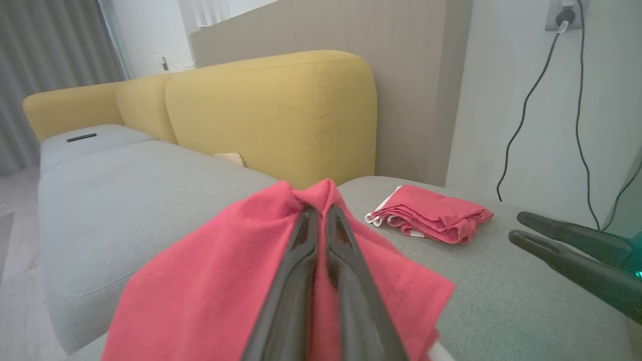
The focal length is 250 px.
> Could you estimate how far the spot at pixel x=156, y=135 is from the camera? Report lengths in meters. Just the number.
1.547
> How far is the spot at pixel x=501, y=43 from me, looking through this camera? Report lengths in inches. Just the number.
29.1
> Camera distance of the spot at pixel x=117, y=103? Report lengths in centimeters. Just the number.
204.4
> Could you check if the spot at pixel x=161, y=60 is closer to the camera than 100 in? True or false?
true
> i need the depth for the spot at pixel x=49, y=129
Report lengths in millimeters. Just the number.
1873
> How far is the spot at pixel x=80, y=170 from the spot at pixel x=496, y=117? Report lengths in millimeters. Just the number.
1511
